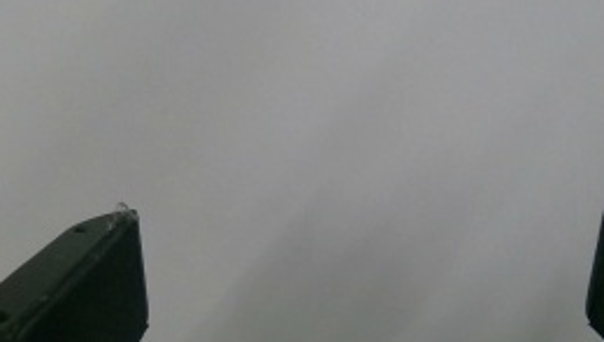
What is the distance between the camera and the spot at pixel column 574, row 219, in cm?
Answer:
Close to 13.5 centimeters.
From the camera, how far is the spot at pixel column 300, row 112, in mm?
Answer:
The camera is 154 millimeters from the spot at pixel column 300, row 112.
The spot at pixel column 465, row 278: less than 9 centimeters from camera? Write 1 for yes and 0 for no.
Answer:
0
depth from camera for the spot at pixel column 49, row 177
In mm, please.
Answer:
Close to 161 millimeters.
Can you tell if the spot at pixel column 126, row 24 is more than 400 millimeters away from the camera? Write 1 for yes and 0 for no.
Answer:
0
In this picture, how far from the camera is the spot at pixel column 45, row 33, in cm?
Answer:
Approximately 17.6 centimeters.
